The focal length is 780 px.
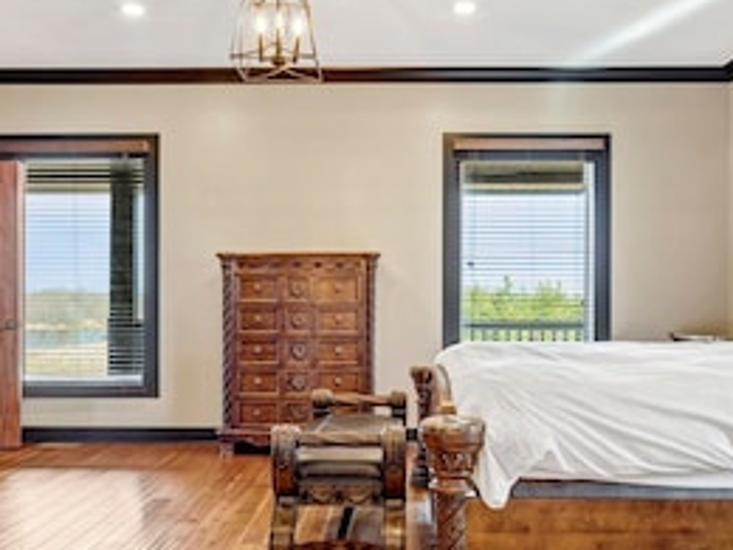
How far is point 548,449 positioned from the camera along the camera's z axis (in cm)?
242

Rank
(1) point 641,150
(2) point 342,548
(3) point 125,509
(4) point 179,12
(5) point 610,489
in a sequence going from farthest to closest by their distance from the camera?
(1) point 641,150 → (4) point 179,12 → (3) point 125,509 → (2) point 342,548 → (5) point 610,489

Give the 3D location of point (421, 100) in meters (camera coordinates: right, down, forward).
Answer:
(0.40, -1.26, 5.79)

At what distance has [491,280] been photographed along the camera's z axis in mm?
5820

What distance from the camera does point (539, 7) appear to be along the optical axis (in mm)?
4506

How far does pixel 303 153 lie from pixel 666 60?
8.73ft

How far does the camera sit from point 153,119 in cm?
586

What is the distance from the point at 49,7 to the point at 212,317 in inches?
91.3

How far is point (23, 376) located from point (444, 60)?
3.85m

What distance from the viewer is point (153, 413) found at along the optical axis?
5.81 m

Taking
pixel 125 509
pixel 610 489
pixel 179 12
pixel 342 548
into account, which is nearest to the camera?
pixel 610 489

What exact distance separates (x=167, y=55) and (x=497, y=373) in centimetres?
373

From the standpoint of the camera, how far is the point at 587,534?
243cm

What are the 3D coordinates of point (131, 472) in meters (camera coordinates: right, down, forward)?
(-1.44, 1.22, 4.79)

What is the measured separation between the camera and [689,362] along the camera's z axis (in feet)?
9.84

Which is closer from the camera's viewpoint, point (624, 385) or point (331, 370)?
point (624, 385)

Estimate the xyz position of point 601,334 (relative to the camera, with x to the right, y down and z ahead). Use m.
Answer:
(1.73, 0.44, 5.71)

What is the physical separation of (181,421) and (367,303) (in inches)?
67.0

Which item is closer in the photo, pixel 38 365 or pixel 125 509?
pixel 125 509

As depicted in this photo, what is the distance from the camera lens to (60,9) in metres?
4.60

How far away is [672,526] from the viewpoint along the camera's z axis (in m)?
2.42

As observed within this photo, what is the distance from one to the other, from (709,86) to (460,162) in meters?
1.87

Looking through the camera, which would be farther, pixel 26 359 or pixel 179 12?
pixel 26 359
